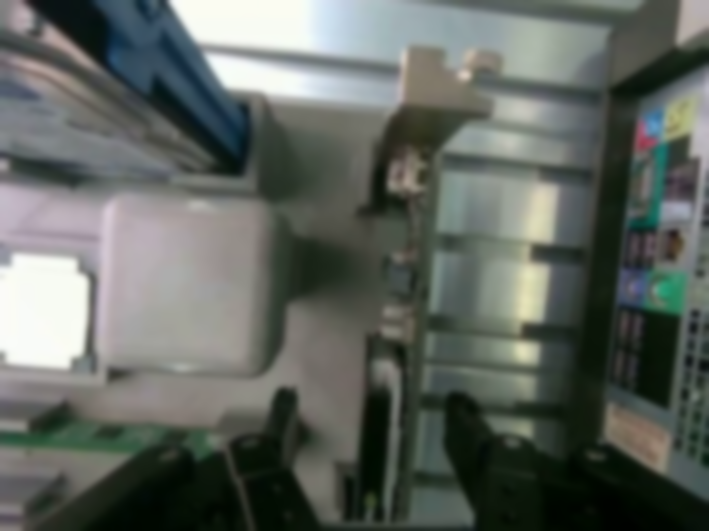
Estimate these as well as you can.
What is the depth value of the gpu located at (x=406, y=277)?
About 0.136 metres.
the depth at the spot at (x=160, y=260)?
About 0.066 metres.
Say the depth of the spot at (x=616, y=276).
About 0.199 metres.
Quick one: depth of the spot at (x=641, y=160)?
About 0.189 metres.
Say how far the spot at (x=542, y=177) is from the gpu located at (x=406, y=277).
About 0.122 metres.
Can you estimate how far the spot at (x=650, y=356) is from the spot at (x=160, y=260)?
About 0.190 metres.
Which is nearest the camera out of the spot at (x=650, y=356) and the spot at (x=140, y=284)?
The spot at (x=140, y=284).
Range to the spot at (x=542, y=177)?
About 0.216 metres.
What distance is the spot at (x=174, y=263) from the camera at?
About 0.066 metres.
